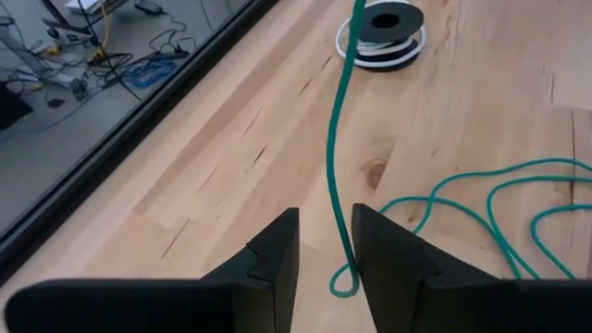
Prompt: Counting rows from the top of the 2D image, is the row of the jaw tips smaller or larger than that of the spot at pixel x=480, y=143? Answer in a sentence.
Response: The row number is larger for the jaw tips.

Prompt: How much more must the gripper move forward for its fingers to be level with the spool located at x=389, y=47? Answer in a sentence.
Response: To be level with the spool located at x=389, y=47, the gripper must still advance 19.8 centimetres.

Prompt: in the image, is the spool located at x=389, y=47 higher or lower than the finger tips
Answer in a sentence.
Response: The spool located at x=389, y=47 is higher in the image.

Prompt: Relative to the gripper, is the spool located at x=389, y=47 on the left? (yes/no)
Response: No

